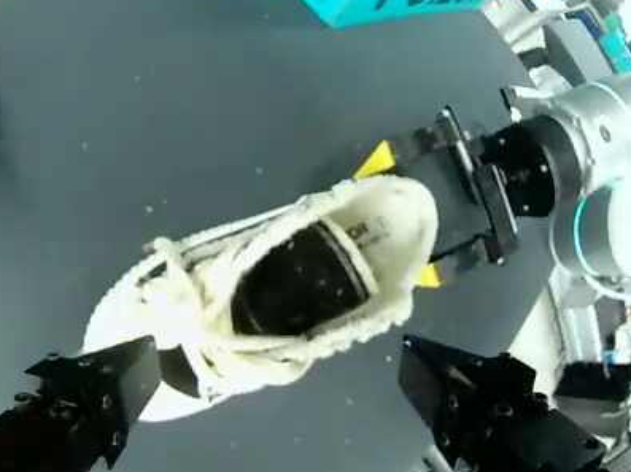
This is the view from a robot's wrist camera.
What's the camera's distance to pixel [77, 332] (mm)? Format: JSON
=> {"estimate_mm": 175}
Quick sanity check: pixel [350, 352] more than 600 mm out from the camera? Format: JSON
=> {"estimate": false}
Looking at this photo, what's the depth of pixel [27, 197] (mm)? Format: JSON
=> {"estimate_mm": 171}
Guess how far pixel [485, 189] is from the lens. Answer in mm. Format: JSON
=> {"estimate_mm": 236}
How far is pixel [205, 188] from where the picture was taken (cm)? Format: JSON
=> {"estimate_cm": 23.1}
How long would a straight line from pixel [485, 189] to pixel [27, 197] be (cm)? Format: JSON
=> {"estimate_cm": 34.0}
